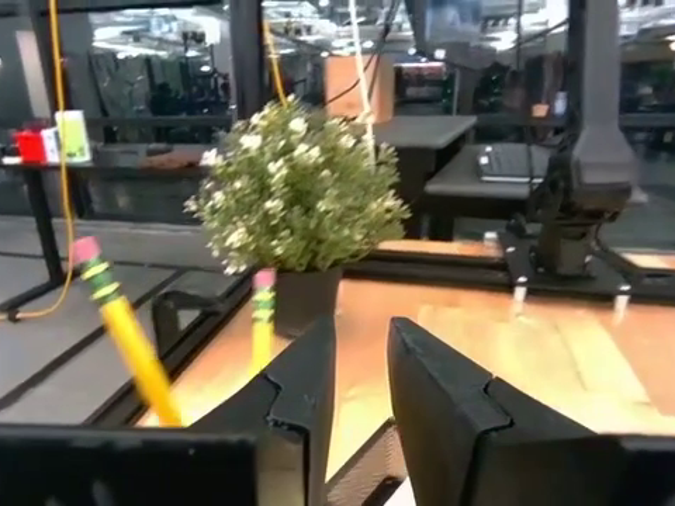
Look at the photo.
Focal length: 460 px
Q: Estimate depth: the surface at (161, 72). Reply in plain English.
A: The distance from the camera to the surface at (161, 72) is 3189mm.
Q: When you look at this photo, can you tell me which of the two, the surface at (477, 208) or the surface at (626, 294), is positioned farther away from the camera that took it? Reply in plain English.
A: In this photo, of the surface at (477, 208) and the surface at (626, 294), the more distant one is the surface at (477, 208).
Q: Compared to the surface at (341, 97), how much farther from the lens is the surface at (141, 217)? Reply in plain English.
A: Relative to the camera, the surface at (141, 217) is deeper than the surface at (341, 97) by 2385mm.
